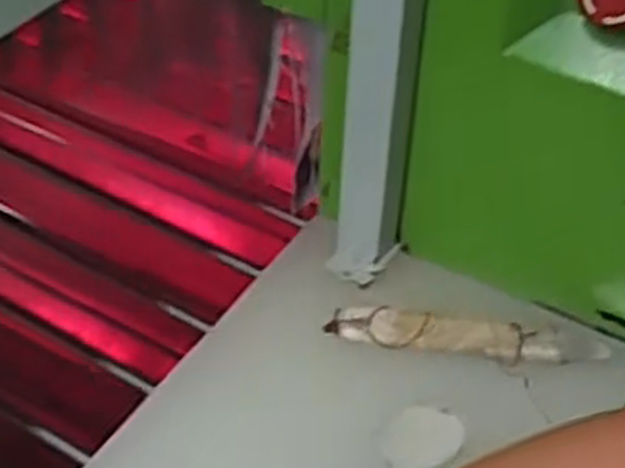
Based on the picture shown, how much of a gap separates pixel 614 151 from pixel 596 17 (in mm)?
75

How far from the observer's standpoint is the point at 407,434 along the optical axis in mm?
549

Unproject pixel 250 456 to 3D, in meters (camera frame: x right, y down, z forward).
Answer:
(-0.035, 0.125, 0.549)

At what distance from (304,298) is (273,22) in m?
0.176

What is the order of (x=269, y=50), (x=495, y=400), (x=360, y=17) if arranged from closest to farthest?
(x=360, y=17) → (x=495, y=400) → (x=269, y=50)

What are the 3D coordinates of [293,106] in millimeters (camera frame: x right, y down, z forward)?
(-13, -90, 678)

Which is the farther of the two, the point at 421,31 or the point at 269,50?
the point at 269,50

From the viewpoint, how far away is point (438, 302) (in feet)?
1.988

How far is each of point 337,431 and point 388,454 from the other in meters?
0.033

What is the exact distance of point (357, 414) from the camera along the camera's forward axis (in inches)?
22.02

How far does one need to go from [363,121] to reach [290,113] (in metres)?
0.123

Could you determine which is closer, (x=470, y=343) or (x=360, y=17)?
(x=360, y=17)

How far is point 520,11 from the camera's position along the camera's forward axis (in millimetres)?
511

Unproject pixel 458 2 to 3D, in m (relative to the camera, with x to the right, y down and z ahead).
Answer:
(0.081, -0.129, 0.540)

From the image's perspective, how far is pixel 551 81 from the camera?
52.5 cm

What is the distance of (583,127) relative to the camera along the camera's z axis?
1.719ft

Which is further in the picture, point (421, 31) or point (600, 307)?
point (600, 307)

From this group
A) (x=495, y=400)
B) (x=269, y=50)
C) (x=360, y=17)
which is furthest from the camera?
(x=269, y=50)

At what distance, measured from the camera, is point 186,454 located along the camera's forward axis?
21.41 inches

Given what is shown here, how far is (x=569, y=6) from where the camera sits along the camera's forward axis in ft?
1.693

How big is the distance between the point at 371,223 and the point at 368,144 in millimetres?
62

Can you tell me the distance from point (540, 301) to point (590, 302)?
29 millimetres

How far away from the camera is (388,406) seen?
562mm
